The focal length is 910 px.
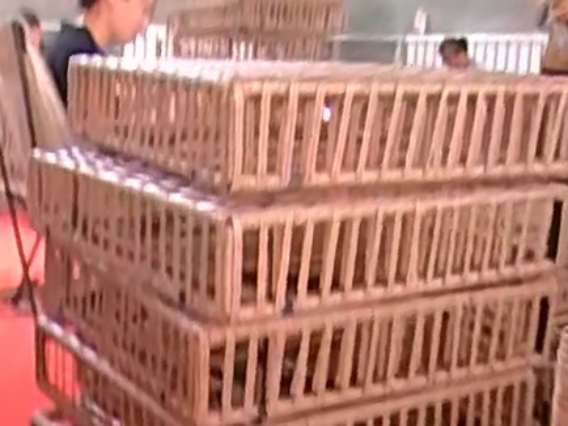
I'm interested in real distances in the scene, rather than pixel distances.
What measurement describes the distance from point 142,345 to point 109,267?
0.140 meters

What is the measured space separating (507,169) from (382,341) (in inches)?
11.65

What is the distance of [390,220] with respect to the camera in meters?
1.189

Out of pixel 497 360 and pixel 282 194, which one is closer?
pixel 282 194

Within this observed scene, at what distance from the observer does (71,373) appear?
5.198 feet

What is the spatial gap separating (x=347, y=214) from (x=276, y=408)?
274 mm

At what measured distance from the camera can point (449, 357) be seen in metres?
1.351

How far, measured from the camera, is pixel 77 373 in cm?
157.7

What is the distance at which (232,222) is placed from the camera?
104.7 centimetres

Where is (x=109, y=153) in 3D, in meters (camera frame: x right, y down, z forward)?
(-0.273, -0.093, 1.402)

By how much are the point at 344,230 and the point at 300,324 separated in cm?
13.4

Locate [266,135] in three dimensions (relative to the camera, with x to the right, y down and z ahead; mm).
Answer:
(-22, -95, 1102)

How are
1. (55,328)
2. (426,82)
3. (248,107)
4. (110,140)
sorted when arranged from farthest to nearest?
(55,328) > (110,140) > (426,82) > (248,107)

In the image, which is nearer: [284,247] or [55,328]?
[284,247]

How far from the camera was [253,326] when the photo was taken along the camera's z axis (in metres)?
1.124

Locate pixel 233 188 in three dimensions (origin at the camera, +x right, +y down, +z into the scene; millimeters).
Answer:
(-61, -29, 1089)

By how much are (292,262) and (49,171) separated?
0.553m

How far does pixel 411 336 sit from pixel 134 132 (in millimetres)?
501

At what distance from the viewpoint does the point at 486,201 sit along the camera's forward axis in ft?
4.283

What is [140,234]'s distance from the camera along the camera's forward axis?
133.6 centimetres

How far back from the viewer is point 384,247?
1187 mm

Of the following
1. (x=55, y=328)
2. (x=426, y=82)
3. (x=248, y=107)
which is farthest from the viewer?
(x=55, y=328)

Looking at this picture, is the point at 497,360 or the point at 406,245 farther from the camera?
the point at 497,360
